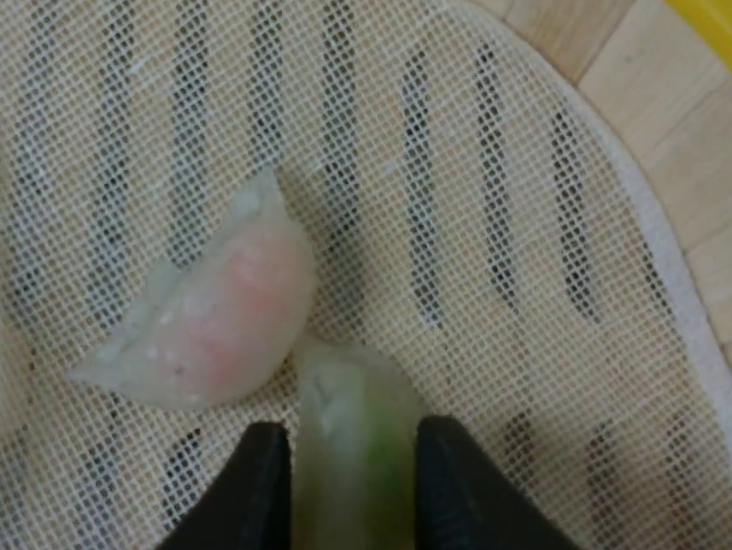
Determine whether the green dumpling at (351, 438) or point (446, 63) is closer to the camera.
The green dumpling at (351, 438)
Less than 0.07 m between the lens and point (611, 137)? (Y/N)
N
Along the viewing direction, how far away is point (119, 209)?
0.136 m
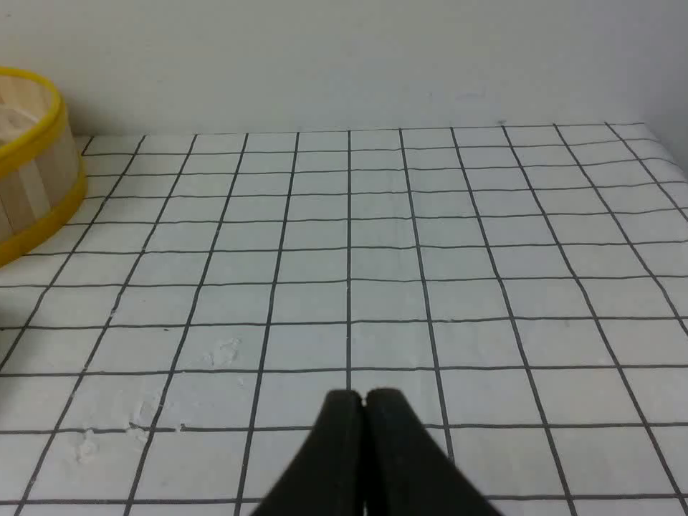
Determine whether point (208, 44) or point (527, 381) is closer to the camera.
Point (527, 381)
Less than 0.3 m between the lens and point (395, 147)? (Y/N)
N
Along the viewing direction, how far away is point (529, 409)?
0.316 m
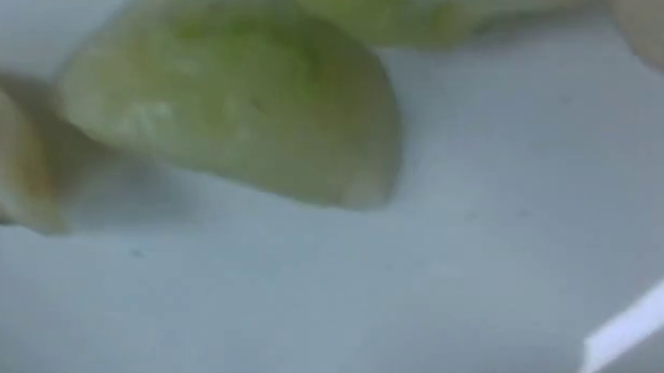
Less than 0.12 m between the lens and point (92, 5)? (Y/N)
N
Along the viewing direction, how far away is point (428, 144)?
0.172 m
